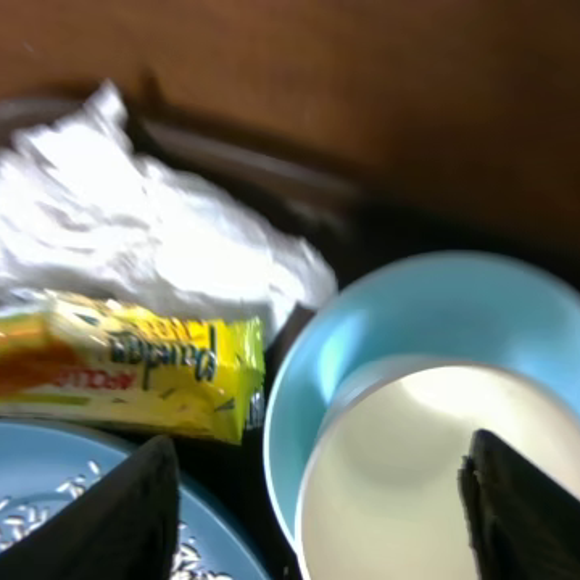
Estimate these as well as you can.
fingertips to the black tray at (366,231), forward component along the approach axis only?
131 mm

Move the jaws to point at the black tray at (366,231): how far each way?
21 mm right / 4 mm up

